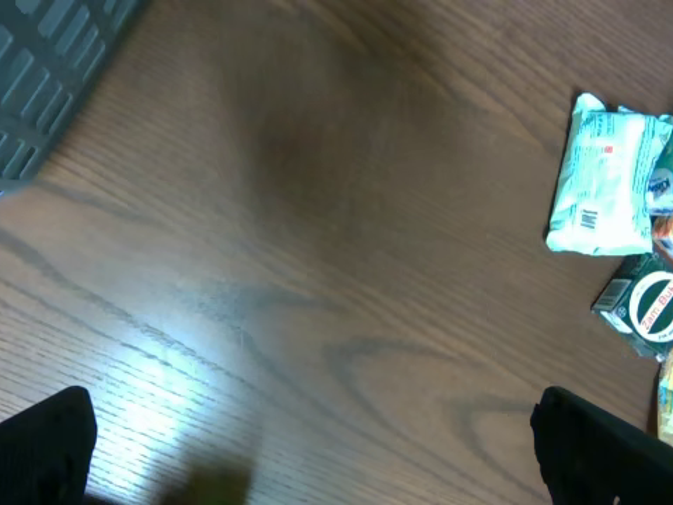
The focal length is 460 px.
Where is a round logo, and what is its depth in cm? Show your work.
Location: (661, 296)
Edges: (660, 271), (660, 342)
Apparent size = 342 - 271 = 71 px
Actual size ≈ 5.7 cm
Distance from the camera = focal length · actual size / apparent size = 460 · 5.7 / 71 = 36.9 cm
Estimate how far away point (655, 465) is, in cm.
6.3
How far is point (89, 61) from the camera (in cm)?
28.0
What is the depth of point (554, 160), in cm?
36.7
